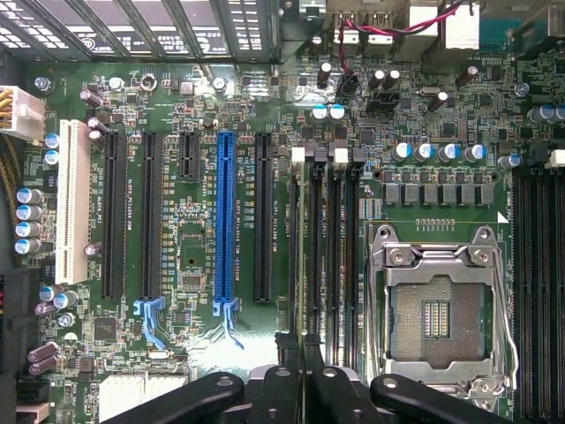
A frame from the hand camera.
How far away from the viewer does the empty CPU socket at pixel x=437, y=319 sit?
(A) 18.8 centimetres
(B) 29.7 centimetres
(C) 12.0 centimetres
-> (A) 18.8 centimetres
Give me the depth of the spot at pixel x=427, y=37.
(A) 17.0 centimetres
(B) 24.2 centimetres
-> (A) 17.0 centimetres
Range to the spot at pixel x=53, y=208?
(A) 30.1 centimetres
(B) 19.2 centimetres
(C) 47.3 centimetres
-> (B) 19.2 centimetres
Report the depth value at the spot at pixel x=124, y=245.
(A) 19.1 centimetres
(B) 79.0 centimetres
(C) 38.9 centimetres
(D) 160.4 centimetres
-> (A) 19.1 centimetres
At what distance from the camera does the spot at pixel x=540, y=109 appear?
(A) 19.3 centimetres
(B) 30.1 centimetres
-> (A) 19.3 centimetres
